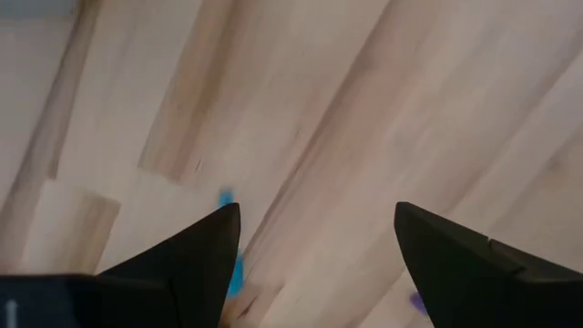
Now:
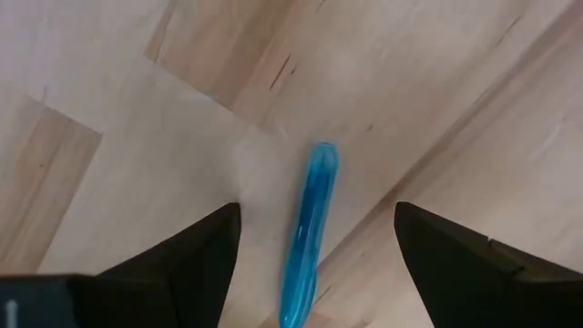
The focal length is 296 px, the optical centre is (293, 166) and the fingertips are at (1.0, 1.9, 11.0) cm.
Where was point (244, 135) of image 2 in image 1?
[187, 194]
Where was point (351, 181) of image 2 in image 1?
[247, 204]
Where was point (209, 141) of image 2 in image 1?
[171, 200]
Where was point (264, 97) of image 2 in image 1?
[193, 176]
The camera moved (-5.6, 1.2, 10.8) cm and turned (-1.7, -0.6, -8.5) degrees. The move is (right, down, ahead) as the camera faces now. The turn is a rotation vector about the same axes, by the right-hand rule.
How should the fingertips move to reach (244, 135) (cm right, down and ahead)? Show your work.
Same point in image 1: (187, 194)
Lens distortion: small
Corrected for the turn = (187, 194) rotated by (1.7, 0.6, 8.5) degrees = (188, 169)
Disparity in x = 188 - 244 = -56 px
Pixels from centre = 188 - 293 = -105 px
Depth = (focal length · move right - pixels from centre · move ahead) / disparity = (296 · (-5.6) - (-105) · 10.8) / (-56) = (-1657.6 - (-1134)) / (-56) = -523.6 / (-56) = 9.3 cm
Right of the camera = (x - centre x) · depth / focal length = (244 - 293) · 9.3 / 296 = -1.5 cm
Down from the camera = (y - centre y) · depth / focal length = (135 - 166) · 9.3 / 296 = -1.0 cm
From the fingertips = (right, down, depth) - fingertips = (-1.5, -1.0, 9.3) - (1.0, 1.9, 11.0) = (-2.5, -2.9, -1.7) cm
Would the fingertips close on that exact spot? no
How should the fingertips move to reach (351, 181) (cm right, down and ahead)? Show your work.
Same point in image 1: (247, 204)
Lens distortion: small
Corrected for the turn = (247, 204) rotated by (1.7, 0.6, 8.5) degrees = (246, 188)
Disparity in x = 246 - 351 = -105 px
Pixels from centre = 246 - 293 = -47 px
Depth = (focal length · move right - pixels from centre · move ahead) / disparity = (296 · (-5.6) - (-47) · 10.8) / (-105) = (-1657.6 - (-507.6)) / (-105) = -1150 / (-105) = 11.0 cm
Right of the camera = (x - centre x) · depth / focal length = (351 - 293) · 11.0 / 296 = 2.2 cm
Down from the camera = (y - centre y) · depth / focal length = (181 - 166) · 11.0 / 296 = 0.6 cm
From the fingertips = (right, down, depth) - fingertips = (2.2, 0.6, 11.0) - (1.0, 1.9, 11.0) = (1.2, -1.3, 0.0) cm
Would the fingertips close on that exact spot? maybe
